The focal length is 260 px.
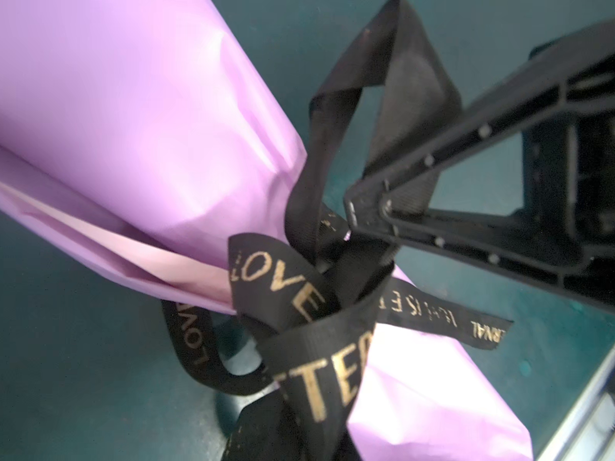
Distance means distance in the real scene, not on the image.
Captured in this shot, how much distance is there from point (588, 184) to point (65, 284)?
0.231 meters

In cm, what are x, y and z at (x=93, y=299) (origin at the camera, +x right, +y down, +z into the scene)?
(-12.5, 3.7, 15.1)

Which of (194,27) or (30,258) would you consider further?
(30,258)

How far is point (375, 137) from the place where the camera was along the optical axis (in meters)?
0.087

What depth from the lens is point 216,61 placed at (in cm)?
11.7

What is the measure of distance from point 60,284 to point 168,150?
4.21 inches

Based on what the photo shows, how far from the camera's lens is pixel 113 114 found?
0.105 meters

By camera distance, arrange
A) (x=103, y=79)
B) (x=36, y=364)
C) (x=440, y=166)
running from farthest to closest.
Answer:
(x=36, y=364) → (x=103, y=79) → (x=440, y=166)

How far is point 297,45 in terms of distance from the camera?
0.668 ft

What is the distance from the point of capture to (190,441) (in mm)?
155

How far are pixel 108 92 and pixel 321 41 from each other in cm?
16.9

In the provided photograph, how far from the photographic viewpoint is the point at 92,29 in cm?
9.9

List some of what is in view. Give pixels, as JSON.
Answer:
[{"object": "black ribbon", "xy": [281, 287]}]

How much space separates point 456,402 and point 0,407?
25.4 cm

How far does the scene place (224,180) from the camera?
124 mm

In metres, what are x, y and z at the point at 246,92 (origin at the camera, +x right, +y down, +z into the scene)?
(-0.029, -0.062, 0.123)

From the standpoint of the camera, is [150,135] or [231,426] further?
[231,426]

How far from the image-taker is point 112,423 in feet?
0.482
